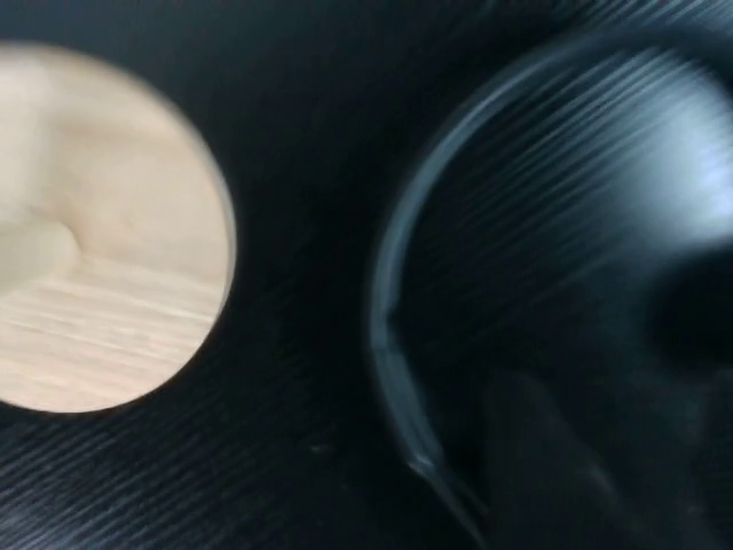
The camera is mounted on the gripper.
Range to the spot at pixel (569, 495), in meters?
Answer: I'd estimate 0.083 meters.
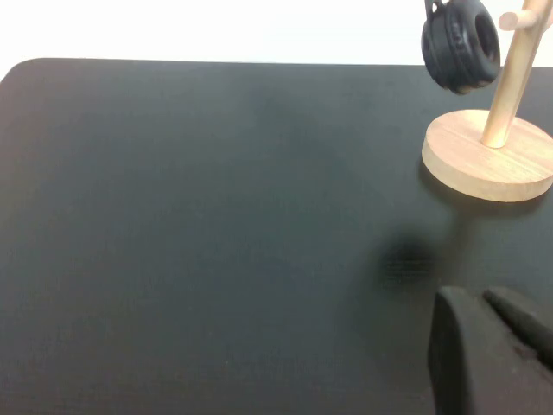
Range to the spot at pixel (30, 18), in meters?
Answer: I'd estimate 0.670 meters.
